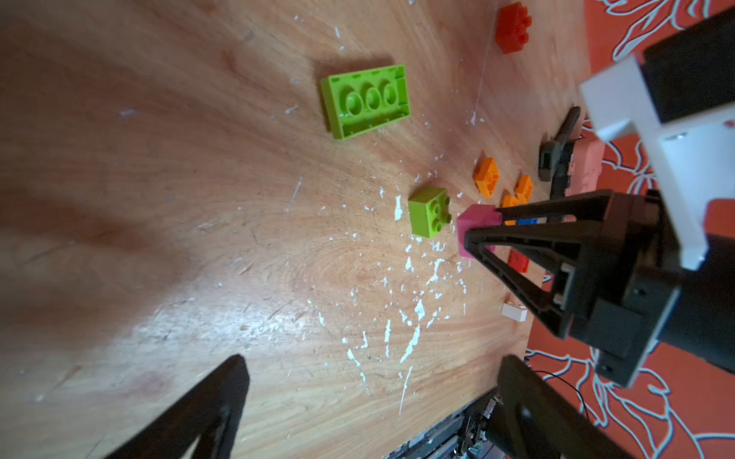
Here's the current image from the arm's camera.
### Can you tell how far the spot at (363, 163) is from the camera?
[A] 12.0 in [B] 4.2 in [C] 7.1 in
[C]

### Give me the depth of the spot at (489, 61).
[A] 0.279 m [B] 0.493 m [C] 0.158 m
[A]

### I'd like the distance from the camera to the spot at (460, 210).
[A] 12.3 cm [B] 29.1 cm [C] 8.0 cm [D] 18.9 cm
[B]

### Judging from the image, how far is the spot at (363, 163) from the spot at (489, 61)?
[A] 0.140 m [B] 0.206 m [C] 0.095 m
[B]

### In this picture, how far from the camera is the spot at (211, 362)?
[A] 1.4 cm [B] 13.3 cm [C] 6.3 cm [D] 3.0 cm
[B]

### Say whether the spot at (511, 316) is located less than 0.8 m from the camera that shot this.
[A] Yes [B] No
[A]

